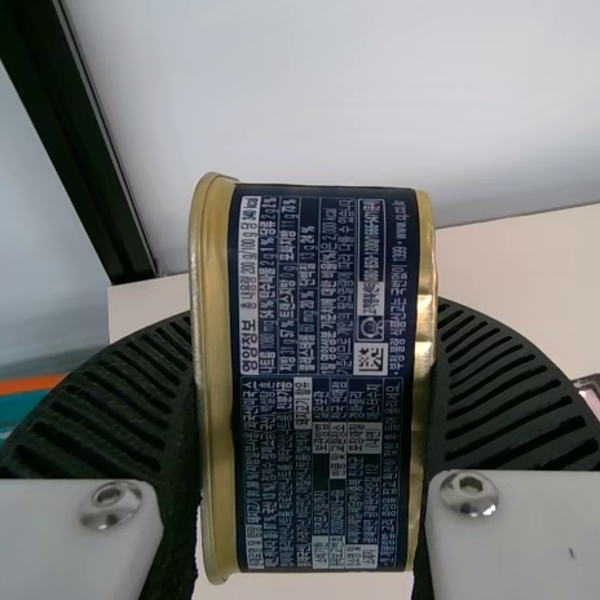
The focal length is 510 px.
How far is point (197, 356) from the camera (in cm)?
9.8
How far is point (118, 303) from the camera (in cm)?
46.9
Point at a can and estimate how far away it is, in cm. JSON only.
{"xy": [322, 375], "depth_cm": 10.0}
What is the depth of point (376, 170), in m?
0.534
